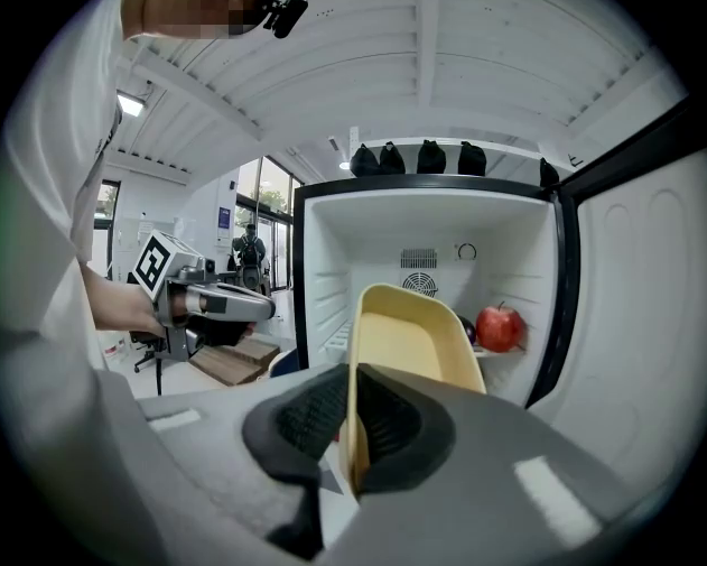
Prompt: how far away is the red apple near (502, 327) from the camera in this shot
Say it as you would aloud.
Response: Twenty-one centimetres

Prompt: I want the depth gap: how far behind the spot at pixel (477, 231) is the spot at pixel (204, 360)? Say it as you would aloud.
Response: One hundred eighteen centimetres

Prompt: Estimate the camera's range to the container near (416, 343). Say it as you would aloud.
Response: Sixteen centimetres

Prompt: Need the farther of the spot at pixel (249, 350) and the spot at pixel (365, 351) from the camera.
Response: The spot at pixel (249, 350)

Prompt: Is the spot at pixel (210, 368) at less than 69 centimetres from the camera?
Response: No

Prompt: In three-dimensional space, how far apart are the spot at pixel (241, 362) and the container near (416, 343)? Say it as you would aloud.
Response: Two hundred twenty-one centimetres

